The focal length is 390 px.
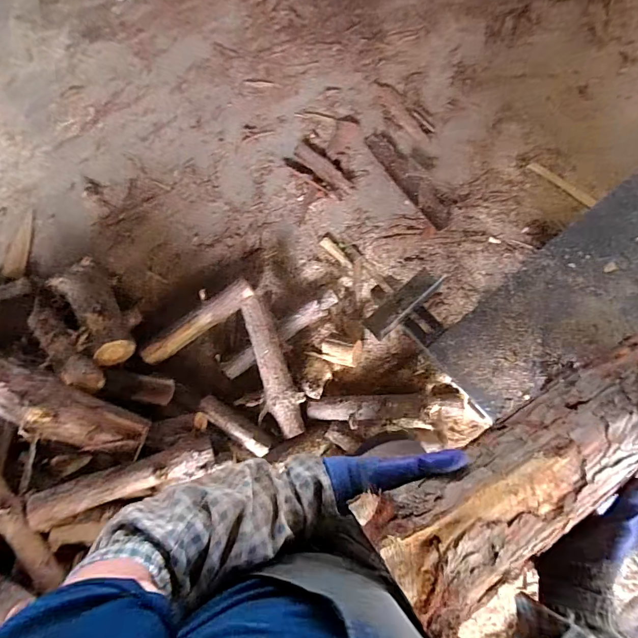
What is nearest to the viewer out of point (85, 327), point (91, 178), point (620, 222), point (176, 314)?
point (620, 222)

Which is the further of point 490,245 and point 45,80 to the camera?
point 45,80

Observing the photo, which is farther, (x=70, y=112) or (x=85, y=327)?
(x=70, y=112)

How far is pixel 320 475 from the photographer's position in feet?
1.391

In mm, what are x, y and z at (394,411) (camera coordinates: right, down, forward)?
(250, 308, 1284)

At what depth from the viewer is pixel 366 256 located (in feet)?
4.889

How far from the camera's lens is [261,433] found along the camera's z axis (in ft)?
4.507

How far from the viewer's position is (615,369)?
1.526 feet

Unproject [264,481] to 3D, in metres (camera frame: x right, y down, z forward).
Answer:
(-0.060, 0.179, 0.424)

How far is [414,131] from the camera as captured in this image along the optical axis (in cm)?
153.1

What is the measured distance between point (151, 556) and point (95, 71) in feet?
6.995

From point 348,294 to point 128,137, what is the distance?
121.7cm

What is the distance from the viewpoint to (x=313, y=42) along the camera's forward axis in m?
1.631

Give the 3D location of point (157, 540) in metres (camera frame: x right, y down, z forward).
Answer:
(-0.137, 0.188, 0.326)

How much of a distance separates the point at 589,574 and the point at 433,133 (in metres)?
1.508

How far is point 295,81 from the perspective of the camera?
1.633 m

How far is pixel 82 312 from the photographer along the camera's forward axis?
1410mm

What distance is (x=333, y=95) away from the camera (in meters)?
1.593

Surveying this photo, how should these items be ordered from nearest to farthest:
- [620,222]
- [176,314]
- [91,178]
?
[620,222]
[176,314]
[91,178]

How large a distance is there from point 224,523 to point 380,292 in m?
0.469

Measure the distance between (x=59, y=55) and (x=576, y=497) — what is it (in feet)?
7.951

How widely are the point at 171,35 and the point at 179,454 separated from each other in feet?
5.887

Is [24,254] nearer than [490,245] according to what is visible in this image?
No
